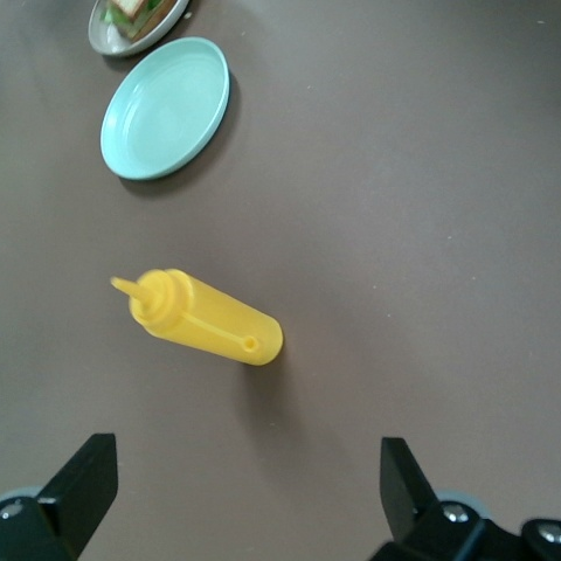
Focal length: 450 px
[request] What's the move from fingertips to the squeeze bottle at column 207, row 317, per gripper axis? In inches, please. Tell me briefly.
[reply] Head 1.5 inches to the left, 0.7 inches up and 6.0 inches forward.
